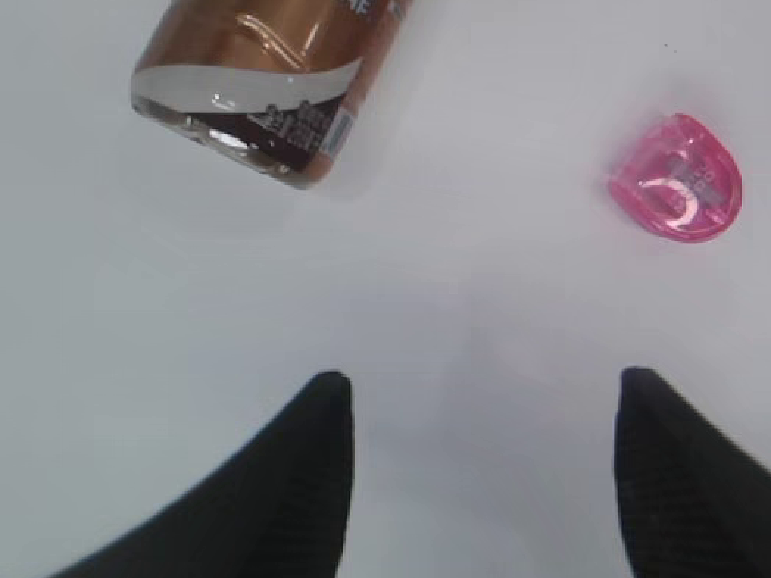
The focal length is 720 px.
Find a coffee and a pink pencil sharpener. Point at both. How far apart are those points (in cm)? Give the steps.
Coffee: pixel (287, 28), depth ≈ 18.3 cm
Pink pencil sharpener: pixel (677, 178), depth ≈ 24.3 cm
Difference across the image ≈ 12.0 cm
Depth difference = 24.3 − 18.3 = 6.0 cm
Total distance = √(difference across the image² + depth difference²) = √(12.0² + 6.0²) = 13.4 cm
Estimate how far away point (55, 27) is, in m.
0.233
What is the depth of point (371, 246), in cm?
25.0
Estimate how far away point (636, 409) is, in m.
0.104
